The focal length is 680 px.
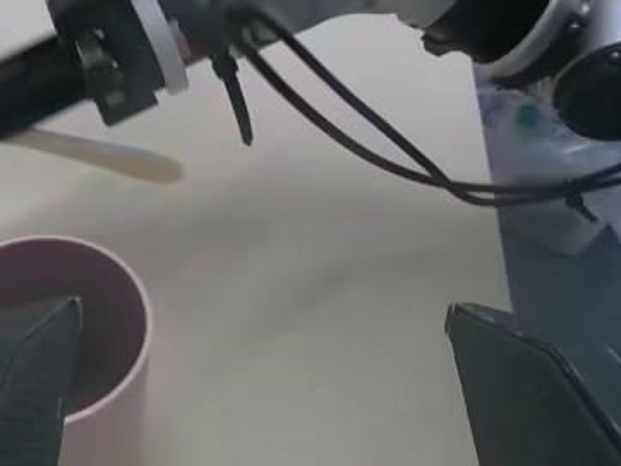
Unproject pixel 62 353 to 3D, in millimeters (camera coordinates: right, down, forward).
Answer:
(-34, 17, 89)

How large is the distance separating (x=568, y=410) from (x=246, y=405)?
0.831ft

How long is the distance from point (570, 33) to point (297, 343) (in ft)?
0.65

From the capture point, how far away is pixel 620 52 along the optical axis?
1.104 feet

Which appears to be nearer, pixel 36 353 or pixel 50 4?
pixel 36 353

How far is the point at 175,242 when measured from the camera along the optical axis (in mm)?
373

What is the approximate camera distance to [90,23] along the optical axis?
293 mm

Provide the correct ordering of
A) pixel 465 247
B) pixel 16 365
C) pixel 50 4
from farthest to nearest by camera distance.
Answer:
pixel 465 247, pixel 50 4, pixel 16 365

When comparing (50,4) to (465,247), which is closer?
(50,4)

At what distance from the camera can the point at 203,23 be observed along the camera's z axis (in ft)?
1.04

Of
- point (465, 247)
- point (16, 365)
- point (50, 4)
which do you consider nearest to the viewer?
point (16, 365)

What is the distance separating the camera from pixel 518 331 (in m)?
0.09

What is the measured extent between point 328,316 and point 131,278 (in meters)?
0.14

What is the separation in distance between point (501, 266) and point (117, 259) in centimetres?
24.1

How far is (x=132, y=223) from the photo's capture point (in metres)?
0.38

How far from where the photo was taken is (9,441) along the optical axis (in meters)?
0.07

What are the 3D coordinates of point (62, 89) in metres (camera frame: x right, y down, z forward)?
(-0.114, -0.066, 0.303)

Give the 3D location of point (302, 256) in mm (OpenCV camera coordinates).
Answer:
(-5, 13, 384)

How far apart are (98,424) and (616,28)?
291 millimetres

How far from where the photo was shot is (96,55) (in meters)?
0.30

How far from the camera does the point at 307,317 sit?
356 millimetres

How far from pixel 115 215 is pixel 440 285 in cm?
18.7

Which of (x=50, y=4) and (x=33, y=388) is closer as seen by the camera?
(x=33, y=388)
